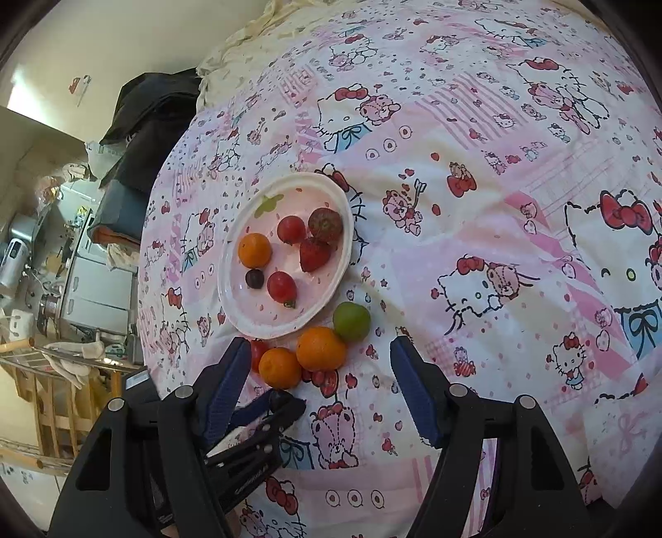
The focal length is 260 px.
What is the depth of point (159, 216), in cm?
48.3
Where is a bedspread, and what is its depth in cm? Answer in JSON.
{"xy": [490, 139], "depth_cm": 16.3}
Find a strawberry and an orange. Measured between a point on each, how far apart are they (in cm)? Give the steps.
Strawberry: pixel (313, 251), depth ≈ 25.3 cm
Orange: pixel (320, 348), depth ≈ 20.1 cm
Difference in the image plane ≈ 8.3 cm
Depth difference = 25.3 − 20.1 = 5.2 cm
Straight-line distance = √(difference in the image plane² + depth difference²) = √(8.3² + 5.2²) = 9.8 cm
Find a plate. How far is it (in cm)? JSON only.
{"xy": [251, 311], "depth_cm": 29.6}
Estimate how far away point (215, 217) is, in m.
0.392
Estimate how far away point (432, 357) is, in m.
0.163
